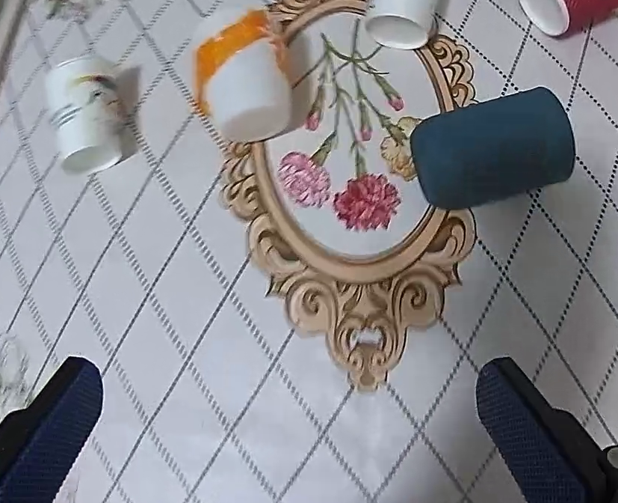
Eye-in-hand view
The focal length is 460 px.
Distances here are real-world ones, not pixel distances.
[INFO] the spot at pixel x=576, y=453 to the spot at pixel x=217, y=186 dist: 0.33 m
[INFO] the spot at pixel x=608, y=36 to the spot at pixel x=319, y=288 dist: 0.37 m
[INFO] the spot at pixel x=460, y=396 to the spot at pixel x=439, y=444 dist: 0.04 m
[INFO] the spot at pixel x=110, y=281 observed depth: 0.36 m
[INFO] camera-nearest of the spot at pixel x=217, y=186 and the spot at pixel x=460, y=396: The spot at pixel x=460, y=396
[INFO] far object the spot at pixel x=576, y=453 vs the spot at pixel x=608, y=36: The spot at pixel x=608, y=36
